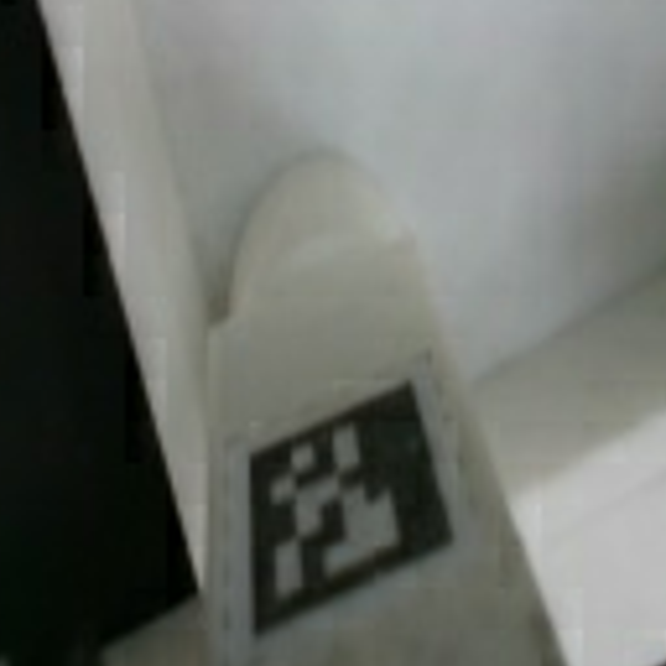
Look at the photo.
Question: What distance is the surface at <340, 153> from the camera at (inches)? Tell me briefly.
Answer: Estimated at 5.7 inches.

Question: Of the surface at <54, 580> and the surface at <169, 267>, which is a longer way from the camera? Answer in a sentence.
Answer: I'd go with the surface at <54, 580>.

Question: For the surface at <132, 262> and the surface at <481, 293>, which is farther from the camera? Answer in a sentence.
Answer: That would be the surface at <481, 293>.

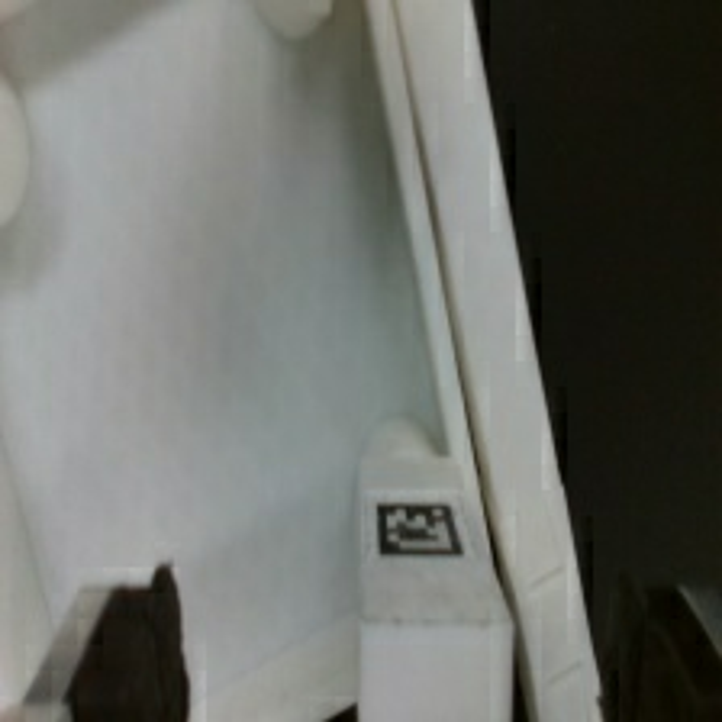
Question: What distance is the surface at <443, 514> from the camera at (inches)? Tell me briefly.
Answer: Estimated at 5.3 inches.

